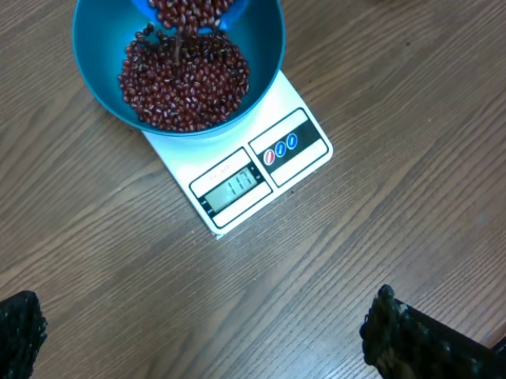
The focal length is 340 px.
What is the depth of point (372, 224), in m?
0.37
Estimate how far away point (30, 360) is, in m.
0.09
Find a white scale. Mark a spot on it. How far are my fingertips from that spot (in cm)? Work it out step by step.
Where the fingertips would meet: pixel (208, 311), depth ≈ 9.5 cm
White scale: pixel (236, 166), depth ≈ 34.5 cm
Ahead = object depth − fingertip depth = 34.5 − 9.5 = 25.0 cm
Right of the fingertips ≈ 2.6 cm
Down from the fingertips ≈ -5.7 cm
Distance = √(ahead² + right² + down²) = √(25.0² + 2.6² + (-5.7)²) = 25.8 cm
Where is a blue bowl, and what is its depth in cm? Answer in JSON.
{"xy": [110, 20], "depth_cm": 30.5}
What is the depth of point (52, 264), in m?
0.35
